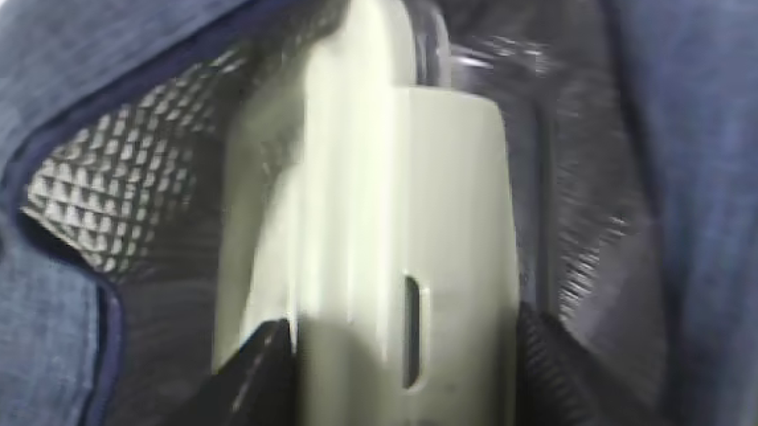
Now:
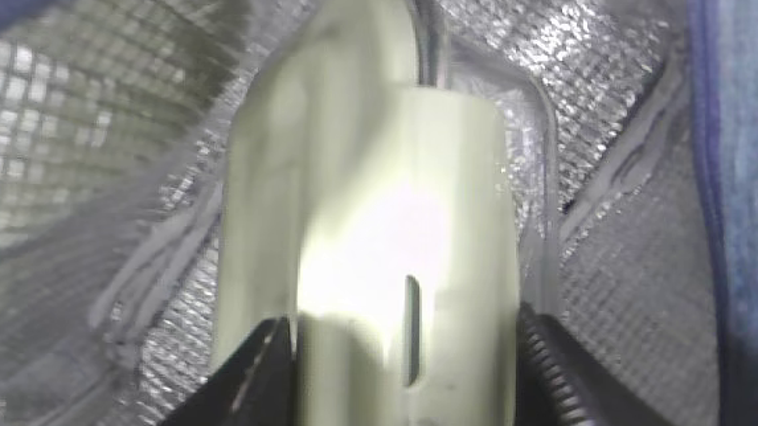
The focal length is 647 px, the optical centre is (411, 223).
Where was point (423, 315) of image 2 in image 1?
moved
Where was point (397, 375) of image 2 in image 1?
moved
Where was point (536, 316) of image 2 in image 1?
on the gripper
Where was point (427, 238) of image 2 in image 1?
moved
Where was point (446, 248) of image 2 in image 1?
moved
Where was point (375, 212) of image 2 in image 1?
moved
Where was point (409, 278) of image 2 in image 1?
moved
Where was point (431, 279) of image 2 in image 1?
moved
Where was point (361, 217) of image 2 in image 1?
moved
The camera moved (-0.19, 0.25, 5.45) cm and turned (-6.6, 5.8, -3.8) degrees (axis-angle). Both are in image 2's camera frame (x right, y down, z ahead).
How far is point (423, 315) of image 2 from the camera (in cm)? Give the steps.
Match in image 1: it moved, so can't triangulate
Depth ≈ 10.0 cm
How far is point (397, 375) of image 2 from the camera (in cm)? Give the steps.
Match in image 1: it moved, so can't triangulate
Depth ≈ 10.0 cm
